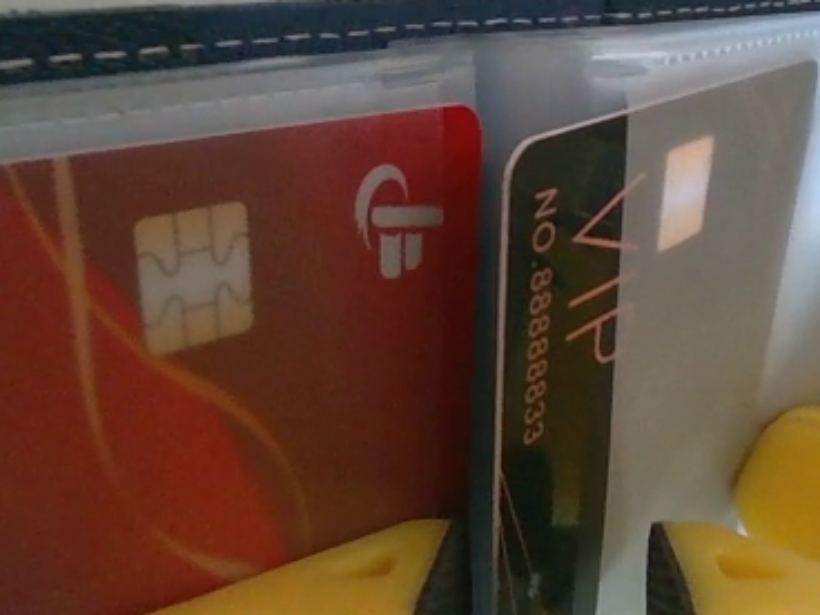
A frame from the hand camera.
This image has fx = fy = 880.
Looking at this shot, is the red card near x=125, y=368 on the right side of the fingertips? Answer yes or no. no
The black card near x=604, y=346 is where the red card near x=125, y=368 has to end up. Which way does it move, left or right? right
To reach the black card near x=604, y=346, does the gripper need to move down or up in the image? up
